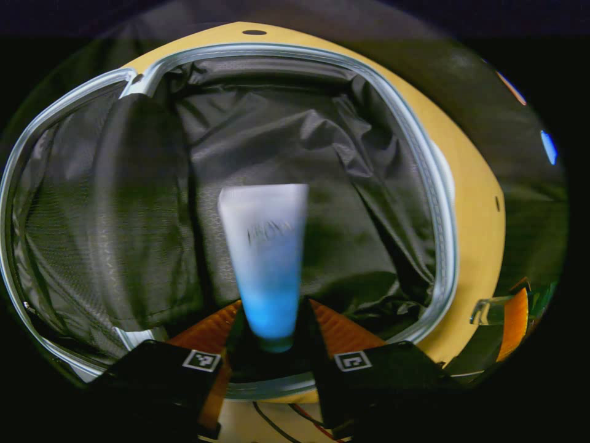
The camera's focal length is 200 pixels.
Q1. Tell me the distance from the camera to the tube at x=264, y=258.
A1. 3 in

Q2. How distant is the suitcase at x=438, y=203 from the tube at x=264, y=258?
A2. 6 in

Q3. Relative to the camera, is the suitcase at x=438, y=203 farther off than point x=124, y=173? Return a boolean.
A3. true

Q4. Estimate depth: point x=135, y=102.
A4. 3 in

